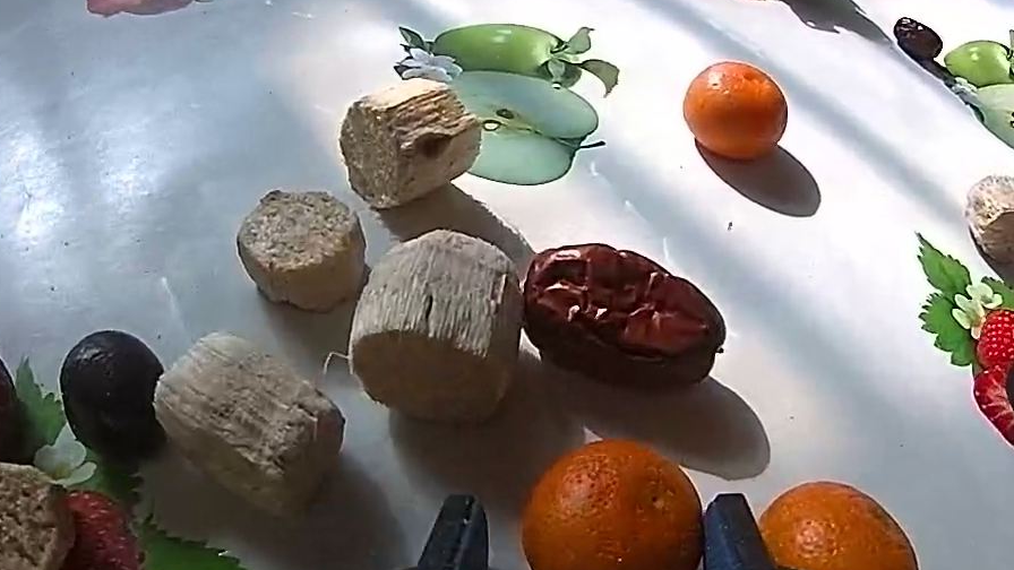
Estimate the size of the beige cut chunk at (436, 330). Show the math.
True span ≈ 3.7 cm
Edge pixels: (419, 417), (456, 233)
Span in the image = √((456 - 419)² + (417 - 233)²) = 188 px
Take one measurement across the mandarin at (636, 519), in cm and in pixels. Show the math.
True span ≈ 3.2 cm
Edge pixels: (531, 567), (697, 492)
Span in the image = √((697 - 531)² + (567 - 492)²) = 182 px
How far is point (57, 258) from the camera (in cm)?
14.1
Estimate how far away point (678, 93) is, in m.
0.238
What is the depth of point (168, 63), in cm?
19.3
